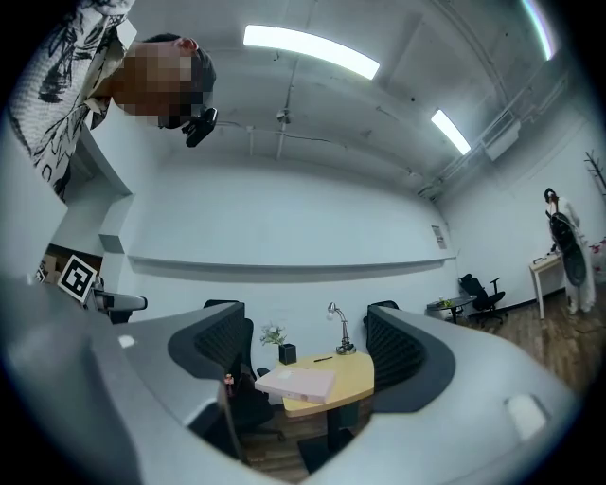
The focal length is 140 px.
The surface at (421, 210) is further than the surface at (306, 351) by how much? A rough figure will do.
1.3 metres
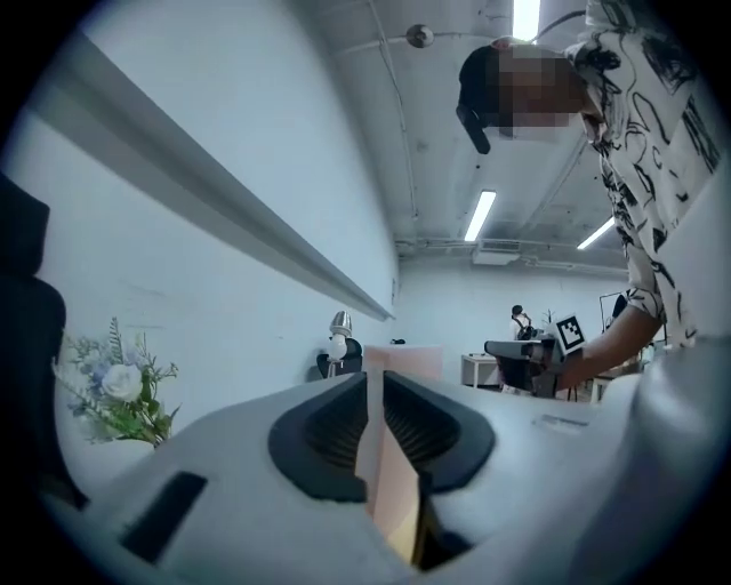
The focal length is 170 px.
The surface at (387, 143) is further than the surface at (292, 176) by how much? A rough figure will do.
0.9 metres
